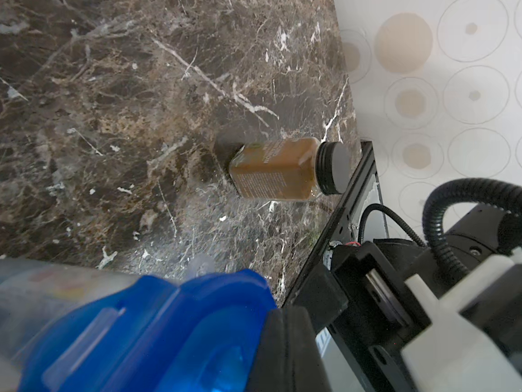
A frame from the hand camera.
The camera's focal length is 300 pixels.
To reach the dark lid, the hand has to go right.
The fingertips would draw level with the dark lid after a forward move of 153 millimeters.
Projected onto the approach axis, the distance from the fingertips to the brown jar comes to 162 millimeters.
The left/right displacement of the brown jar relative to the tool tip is 2 millimeters right.
